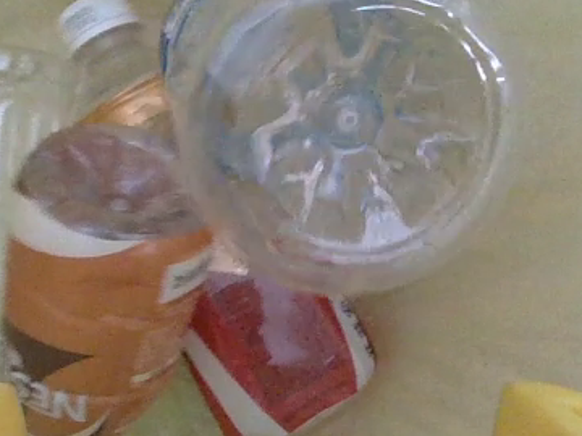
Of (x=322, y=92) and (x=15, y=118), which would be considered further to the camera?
(x=15, y=118)

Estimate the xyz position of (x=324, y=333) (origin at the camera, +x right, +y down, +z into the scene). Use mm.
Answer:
(12, 41, 232)

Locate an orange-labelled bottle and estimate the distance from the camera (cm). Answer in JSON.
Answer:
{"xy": [94, 304], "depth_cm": 17.0}

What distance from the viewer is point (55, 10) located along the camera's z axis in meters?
0.237

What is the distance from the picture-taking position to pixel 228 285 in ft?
0.726

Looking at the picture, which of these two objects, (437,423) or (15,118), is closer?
(437,423)

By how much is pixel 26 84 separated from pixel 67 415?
0.123 metres

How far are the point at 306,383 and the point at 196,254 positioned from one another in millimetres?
78

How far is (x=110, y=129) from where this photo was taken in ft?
0.587

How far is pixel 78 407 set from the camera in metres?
0.189

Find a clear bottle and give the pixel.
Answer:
[345, 118]

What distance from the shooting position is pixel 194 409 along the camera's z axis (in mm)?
264

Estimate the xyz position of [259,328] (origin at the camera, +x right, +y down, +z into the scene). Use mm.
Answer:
(-11, 38, 224)

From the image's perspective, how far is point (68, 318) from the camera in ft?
0.564

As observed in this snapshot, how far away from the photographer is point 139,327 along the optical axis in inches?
7.03

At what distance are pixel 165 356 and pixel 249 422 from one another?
5.0 centimetres

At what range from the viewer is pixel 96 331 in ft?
0.572

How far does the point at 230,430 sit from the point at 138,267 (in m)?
0.094

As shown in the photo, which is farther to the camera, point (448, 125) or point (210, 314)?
point (210, 314)
